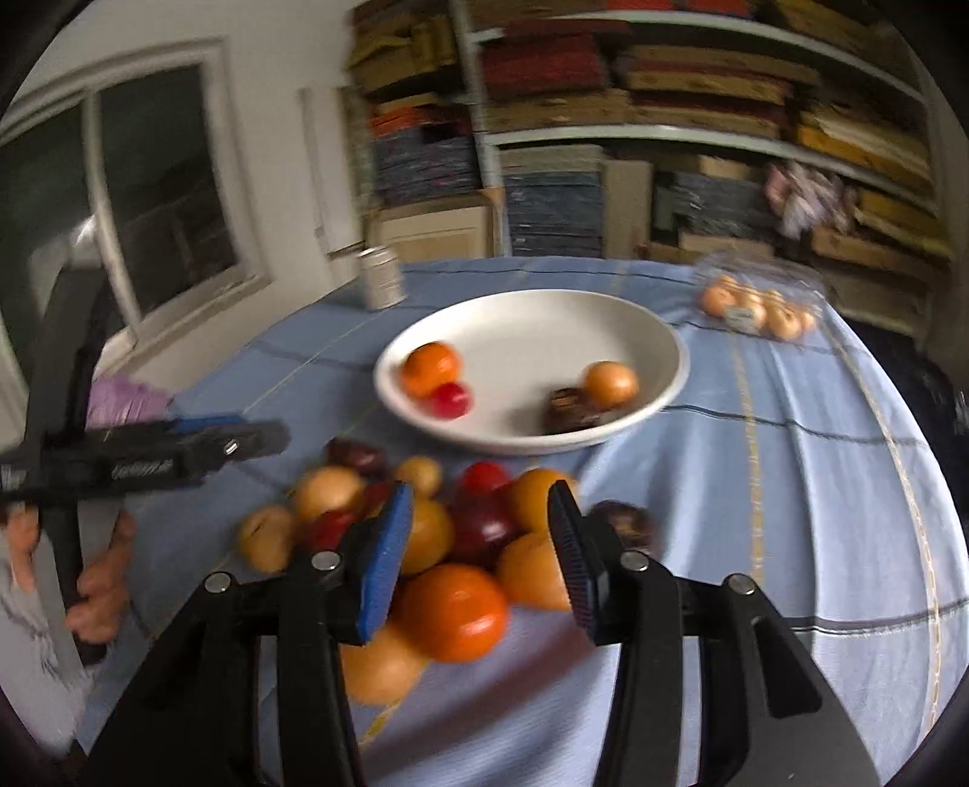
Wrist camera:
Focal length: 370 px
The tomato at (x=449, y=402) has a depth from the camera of 10.4 inches.
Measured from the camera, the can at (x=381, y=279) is 20.0 inches away.
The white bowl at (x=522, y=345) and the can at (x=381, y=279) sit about 10.4 inches from each other.
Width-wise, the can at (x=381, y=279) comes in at 2.4 inches.
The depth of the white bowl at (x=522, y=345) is 14.3 inches.
